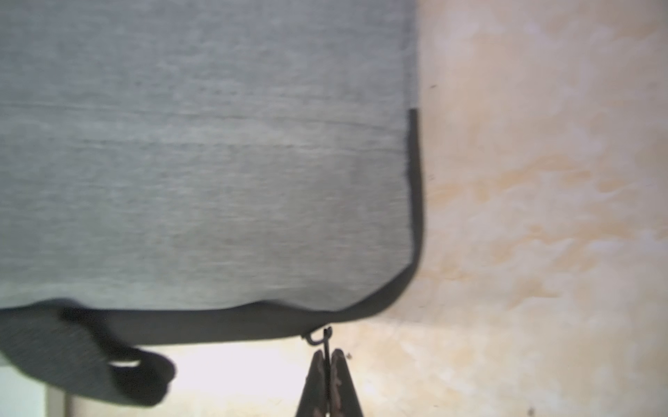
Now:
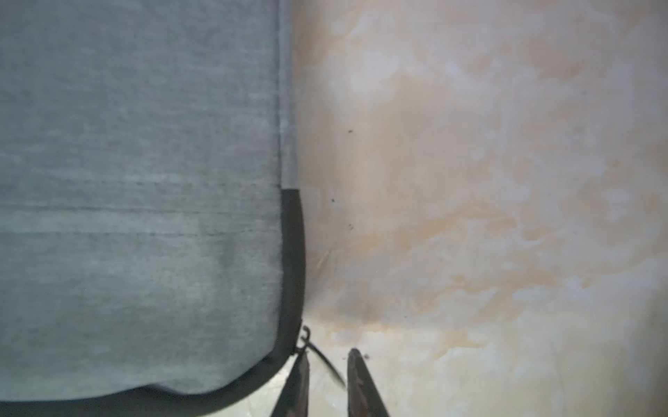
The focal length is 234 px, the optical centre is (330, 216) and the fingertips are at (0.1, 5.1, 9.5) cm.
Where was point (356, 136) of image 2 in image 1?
[439, 90]
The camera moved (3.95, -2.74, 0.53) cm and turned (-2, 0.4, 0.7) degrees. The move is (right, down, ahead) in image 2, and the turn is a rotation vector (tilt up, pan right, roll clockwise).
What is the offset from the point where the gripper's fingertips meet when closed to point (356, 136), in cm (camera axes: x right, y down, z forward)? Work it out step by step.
In image 1: (439, 90)
Lens distortion: small
Without the rotation = (439, 90) rotated by (2, -0.4, -0.7) degrees = (438, 78)
Parallax in x = 438 − 356 = 82 px
Pixels from centre = 438 − 330 = 108 px
Depth = (focal length × move right − pixels from centre × move ahead) / parallax = (234 × 3.95 − 108 × 0.53) / 82 = (924.3 − 57.24) / 82 = 867.06 / 82 = 10.6 cm
Right of the camera ≈ 1.2 cm
Down from the camera ≈ -3.4 cm
From the fingertips = (right, down, depth) − fingertips = (1.2, -3.4, 10.6) − (0.1, 5.1, 9.5) = (1.1, -8.5, 1.1) cm
Between the fingers? no
